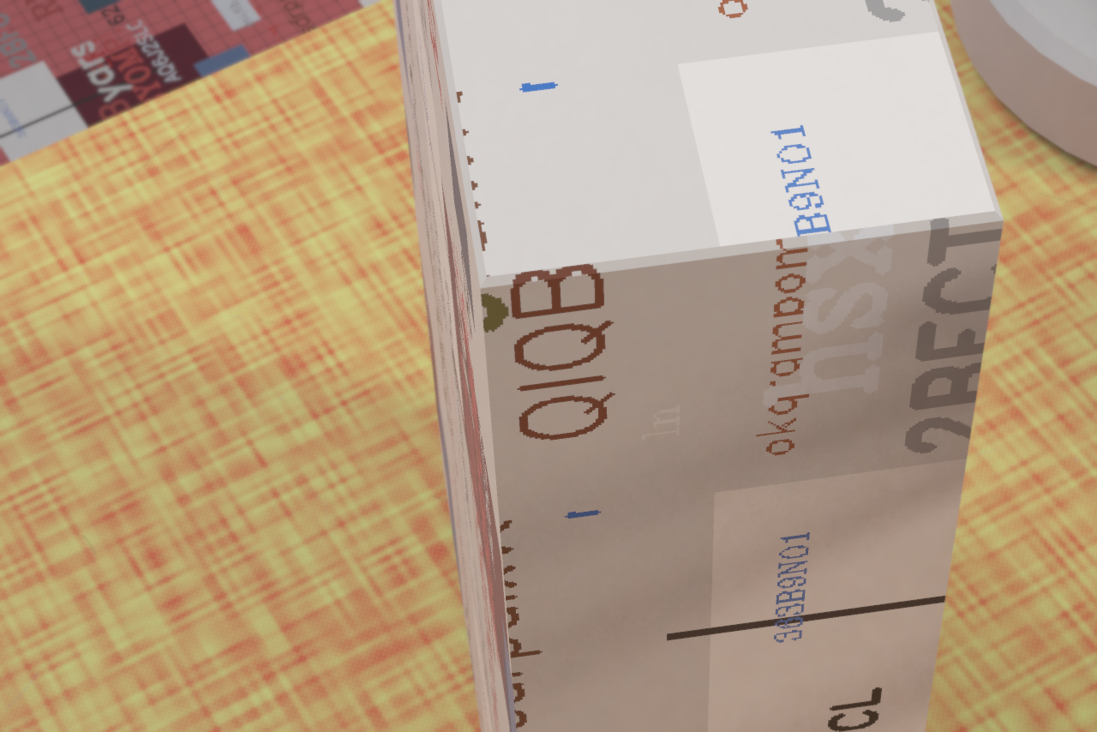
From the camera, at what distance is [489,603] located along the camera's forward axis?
1.331ft

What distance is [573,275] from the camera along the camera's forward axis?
0.287m

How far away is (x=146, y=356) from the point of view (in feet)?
2.211

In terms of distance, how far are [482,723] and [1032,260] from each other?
0.199m

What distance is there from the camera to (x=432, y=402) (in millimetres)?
663

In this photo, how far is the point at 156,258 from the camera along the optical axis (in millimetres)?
692

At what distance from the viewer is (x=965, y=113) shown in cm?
29.8

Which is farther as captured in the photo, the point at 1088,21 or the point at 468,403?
the point at 1088,21

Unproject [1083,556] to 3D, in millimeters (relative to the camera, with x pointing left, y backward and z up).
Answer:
(-122, -630, -44)

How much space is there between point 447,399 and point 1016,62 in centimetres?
24.8

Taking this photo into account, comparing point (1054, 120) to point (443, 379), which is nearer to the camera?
point (443, 379)

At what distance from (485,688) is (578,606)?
0.569 feet

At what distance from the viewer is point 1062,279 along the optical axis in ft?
2.229

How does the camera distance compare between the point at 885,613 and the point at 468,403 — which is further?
the point at 468,403

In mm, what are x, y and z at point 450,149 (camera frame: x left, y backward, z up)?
(11, -321, 25)

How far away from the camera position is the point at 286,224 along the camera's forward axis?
698 millimetres

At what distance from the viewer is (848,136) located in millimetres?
297

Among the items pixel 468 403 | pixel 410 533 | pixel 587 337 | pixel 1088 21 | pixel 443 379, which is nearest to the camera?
pixel 587 337

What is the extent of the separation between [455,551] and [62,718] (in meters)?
0.095

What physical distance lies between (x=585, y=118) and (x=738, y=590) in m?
0.071

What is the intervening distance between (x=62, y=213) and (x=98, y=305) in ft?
0.107

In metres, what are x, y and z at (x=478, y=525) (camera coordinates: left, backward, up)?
(0.010, -0.411, -0.024)

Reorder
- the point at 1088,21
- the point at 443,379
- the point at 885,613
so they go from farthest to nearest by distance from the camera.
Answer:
the point at 1088,21
the point at 443,379
the point at 885,613
